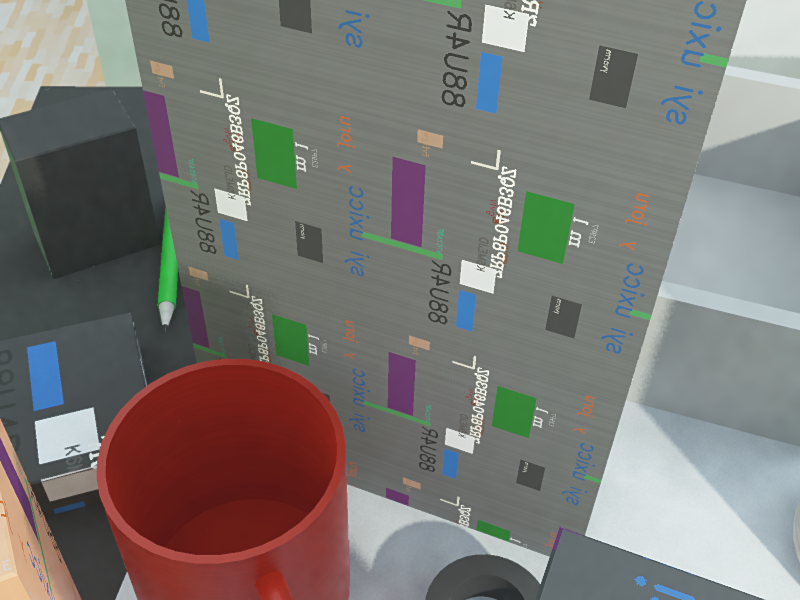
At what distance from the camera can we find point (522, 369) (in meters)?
0.351

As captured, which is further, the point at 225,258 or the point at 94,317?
the point at 94,317

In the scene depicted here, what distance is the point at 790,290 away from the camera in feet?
1.776

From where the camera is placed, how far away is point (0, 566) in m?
0.218

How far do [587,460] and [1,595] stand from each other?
221 mm

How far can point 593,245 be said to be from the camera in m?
0.300

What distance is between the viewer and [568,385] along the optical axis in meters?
0.347

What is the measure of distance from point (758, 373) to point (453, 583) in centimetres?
17.1

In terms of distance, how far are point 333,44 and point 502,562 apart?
227 mm

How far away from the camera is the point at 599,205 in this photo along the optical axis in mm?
288

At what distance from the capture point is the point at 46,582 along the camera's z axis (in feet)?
0.876

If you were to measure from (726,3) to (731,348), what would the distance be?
0.785ft

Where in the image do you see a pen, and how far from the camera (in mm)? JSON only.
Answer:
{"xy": [167, 277], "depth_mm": 529}

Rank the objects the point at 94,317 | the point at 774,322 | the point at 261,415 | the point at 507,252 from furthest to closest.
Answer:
the point at 94,317 > the point at 774,322 > the point at 261,415 > the point at 507,252

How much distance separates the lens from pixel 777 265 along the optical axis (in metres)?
0.555

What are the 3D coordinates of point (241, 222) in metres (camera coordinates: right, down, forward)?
(-0.057, -0.028, 0.354)

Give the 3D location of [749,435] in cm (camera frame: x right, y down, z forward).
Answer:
(16.9, 6.6, 47.6)

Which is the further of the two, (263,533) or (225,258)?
(263,533)
